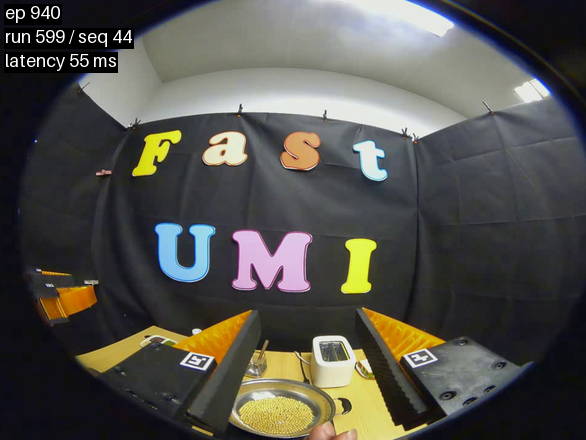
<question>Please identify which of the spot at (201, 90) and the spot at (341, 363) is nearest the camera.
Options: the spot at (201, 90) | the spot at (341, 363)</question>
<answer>the spot at (341, 363)</answer>
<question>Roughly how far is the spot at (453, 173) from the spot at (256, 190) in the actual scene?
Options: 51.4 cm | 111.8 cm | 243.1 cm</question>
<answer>111.8 cm</answer>
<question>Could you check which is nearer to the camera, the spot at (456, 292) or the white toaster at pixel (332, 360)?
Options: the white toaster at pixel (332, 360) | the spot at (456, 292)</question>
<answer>the white toaster at pixel (332, 360)</answer>
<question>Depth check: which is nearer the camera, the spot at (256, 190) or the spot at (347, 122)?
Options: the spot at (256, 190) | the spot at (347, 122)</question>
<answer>the spot at (256, 190)</answer>
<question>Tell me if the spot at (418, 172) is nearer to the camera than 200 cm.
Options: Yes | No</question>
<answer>Yes</answer>
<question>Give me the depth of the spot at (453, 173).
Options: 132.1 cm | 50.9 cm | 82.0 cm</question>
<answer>82.0 cm</answer>
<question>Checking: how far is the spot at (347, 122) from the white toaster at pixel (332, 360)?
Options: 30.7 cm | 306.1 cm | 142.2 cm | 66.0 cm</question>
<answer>142.2 cm</answer>
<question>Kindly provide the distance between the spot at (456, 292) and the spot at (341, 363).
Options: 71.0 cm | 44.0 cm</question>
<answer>71.0 cm</answer>
